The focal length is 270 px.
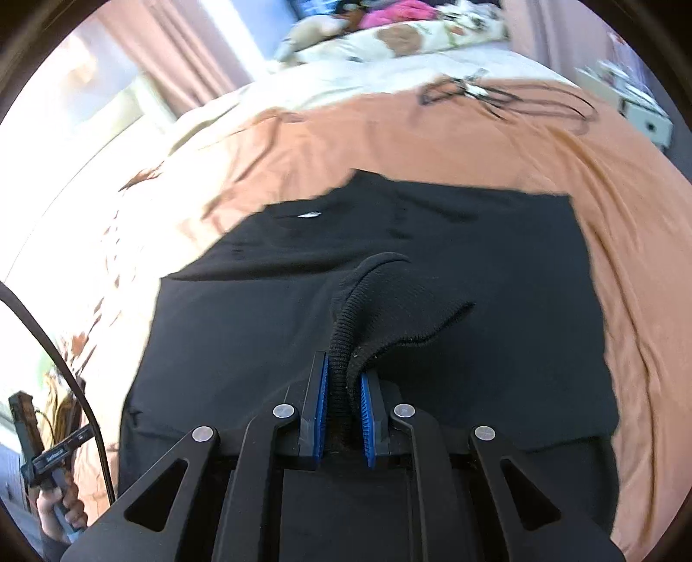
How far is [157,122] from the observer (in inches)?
39.96

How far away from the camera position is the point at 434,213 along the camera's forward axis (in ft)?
0.84

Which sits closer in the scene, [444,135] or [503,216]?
[503,216]

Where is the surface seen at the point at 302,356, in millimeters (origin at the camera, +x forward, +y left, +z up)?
(219, 34, -54)

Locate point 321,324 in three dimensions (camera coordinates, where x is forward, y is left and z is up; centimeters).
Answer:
(22.9, 1.9, -2.8)

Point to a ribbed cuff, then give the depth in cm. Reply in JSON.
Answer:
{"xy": [346, 329], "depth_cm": 10.7}

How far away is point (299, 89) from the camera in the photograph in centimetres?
61.9

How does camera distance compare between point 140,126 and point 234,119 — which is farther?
point 140,126

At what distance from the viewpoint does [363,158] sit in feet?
1.15

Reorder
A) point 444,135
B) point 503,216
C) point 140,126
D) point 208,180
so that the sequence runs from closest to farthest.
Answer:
1. point 503,216
2. point 444,135
3. point 208,180
4. point 140,126

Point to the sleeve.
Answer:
(402, 299)

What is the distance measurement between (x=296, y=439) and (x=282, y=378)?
0.16m

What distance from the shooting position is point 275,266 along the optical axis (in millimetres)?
289

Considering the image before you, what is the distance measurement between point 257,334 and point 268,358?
32 mm

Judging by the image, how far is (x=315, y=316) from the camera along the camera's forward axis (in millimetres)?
237

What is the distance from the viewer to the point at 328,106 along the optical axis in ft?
1.79

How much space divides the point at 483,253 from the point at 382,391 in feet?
0.58

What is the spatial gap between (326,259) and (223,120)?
29.33 inches

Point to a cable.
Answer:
(497, 95)

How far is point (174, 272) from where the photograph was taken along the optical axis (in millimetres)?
386
